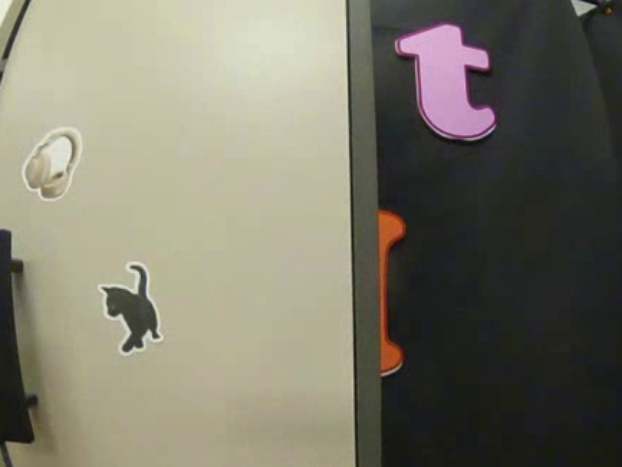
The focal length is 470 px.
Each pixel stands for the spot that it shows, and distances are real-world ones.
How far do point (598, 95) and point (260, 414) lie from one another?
38.15 inches

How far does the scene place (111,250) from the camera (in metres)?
0.252

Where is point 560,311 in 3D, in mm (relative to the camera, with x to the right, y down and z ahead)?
(459, 150, 740)

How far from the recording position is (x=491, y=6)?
33.08 inches

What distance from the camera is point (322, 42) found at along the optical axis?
10.84 inches

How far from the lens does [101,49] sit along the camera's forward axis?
0.868ft

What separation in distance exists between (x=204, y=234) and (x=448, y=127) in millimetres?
662

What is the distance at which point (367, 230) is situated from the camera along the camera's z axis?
26.3 centimetres

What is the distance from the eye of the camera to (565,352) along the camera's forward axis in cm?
72.9

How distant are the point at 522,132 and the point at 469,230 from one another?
0.251 m

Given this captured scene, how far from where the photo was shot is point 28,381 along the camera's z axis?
240 millimetres

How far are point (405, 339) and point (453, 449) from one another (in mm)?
258

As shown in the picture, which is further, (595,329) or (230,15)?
(595,329)

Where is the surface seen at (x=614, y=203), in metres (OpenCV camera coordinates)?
(0.597, -0.090, 0.769)

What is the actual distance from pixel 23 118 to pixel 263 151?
0.168 metres

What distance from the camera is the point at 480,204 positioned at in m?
0.776

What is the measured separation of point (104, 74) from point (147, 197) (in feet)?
0.342

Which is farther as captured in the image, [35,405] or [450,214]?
[450,214]

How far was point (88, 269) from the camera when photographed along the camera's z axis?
0.250 metres

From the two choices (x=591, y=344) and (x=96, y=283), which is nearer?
(x=96, y=283)

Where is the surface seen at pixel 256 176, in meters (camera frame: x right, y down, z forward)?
(-0.032, -0.038, 0.263)
